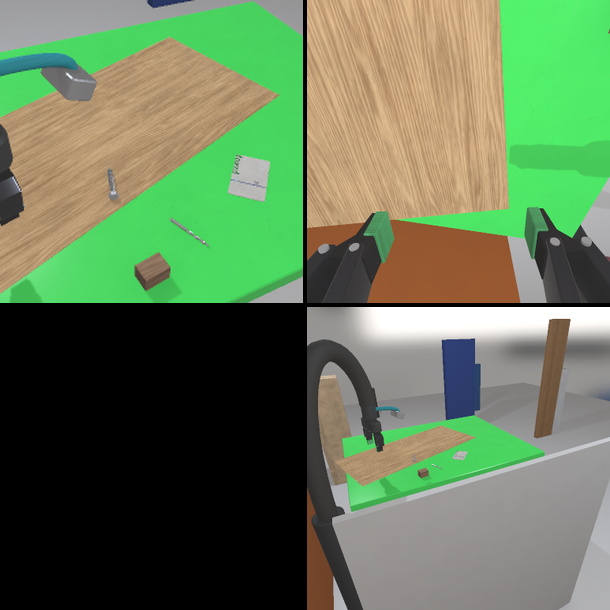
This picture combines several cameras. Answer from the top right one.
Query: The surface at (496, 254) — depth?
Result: 53.5 centimeters
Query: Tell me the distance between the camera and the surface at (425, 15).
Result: 18.1 centimeters
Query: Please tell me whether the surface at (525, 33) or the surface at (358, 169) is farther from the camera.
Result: the surface at (358, 169)
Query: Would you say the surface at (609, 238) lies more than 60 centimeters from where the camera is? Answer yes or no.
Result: yes
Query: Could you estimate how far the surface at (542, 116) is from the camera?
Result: 21.6 centimeters
